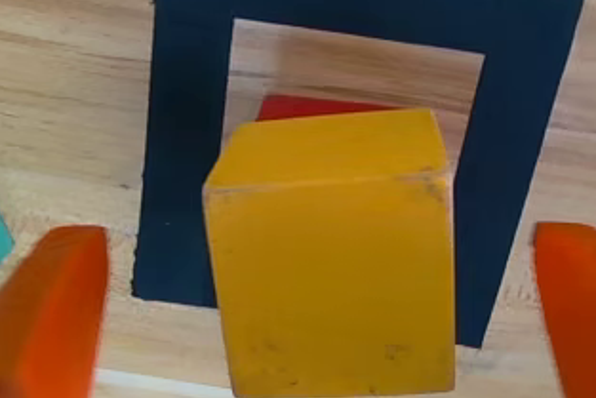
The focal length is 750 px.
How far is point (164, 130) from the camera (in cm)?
19.6
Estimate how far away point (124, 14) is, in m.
0.185
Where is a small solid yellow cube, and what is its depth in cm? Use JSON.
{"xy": [324, 206], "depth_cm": 11.6}
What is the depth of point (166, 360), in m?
0.223
